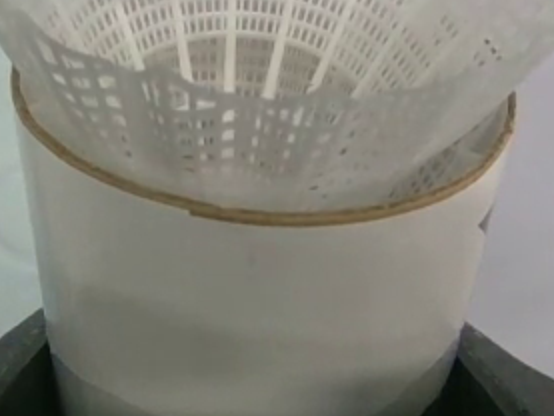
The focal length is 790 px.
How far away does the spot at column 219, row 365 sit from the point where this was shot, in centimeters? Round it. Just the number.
9
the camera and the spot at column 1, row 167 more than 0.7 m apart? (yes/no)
no
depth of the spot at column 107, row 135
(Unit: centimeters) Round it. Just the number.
8
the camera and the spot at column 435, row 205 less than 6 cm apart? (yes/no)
no
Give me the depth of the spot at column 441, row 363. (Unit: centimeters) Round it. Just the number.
11
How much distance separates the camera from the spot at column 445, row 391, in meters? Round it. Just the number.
0.12
